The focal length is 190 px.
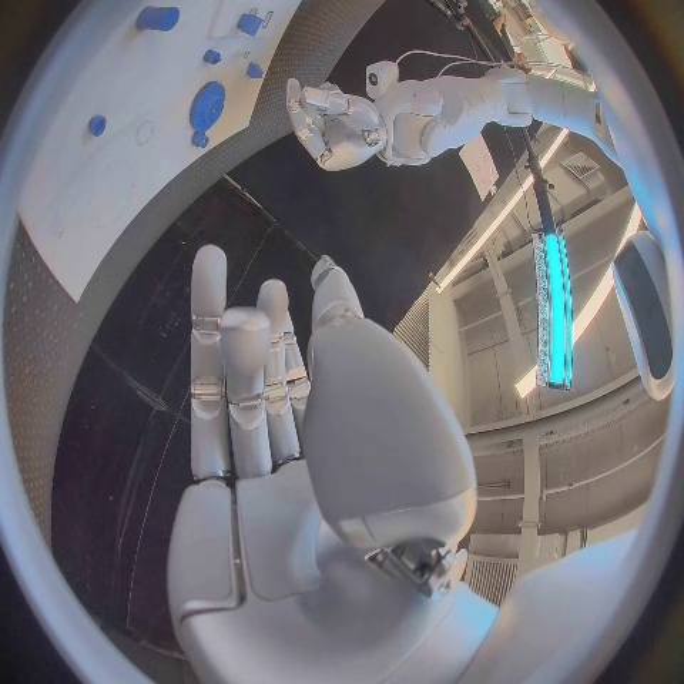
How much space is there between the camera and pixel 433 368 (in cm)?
186.3

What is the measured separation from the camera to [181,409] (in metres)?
0.590

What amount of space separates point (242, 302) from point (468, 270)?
3025 mm

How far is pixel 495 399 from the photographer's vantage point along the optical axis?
2035 mm

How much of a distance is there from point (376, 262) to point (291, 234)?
52.8 cm

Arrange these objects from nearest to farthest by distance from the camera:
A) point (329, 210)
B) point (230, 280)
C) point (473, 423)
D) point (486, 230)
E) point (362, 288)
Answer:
point (230, 280)
point (329, 210)
point (362, 288)
point (486, 230)
point (473, 423)

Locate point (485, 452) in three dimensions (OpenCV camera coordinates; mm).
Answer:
(1516, 910, 1484)

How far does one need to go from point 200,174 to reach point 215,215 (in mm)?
653

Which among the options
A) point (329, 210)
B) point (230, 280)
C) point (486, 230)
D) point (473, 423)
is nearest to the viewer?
point (230, 280)

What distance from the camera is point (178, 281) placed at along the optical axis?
643mm

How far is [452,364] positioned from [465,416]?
60.8 cm

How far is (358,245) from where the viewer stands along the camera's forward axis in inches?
42.26

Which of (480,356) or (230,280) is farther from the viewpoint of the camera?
(480,356)

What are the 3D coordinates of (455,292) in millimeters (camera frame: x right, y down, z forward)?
(1826, -591, 2585)

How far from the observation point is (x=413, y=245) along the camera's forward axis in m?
1.071

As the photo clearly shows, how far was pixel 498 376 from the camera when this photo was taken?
209.8cm

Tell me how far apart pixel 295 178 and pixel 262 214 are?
23.8 cm

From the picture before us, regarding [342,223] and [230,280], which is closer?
[230,280]

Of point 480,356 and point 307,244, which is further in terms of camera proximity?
point 480,356

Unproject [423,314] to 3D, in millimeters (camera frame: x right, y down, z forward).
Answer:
(946, -231, 1940)

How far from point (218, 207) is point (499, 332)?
11.068ft

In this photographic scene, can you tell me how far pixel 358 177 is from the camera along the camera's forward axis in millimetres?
873

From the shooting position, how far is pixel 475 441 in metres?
1.571
